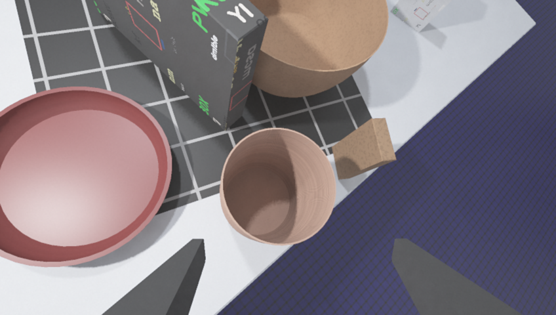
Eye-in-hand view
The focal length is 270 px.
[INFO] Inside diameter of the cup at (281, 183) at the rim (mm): 76
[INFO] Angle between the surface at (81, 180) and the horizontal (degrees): 0
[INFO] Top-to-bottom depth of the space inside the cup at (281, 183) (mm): 93
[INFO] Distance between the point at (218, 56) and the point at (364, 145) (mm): 146
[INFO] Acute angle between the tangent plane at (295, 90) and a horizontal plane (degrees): 78
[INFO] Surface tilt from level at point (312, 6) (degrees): 67
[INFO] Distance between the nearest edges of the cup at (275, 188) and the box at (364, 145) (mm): 55
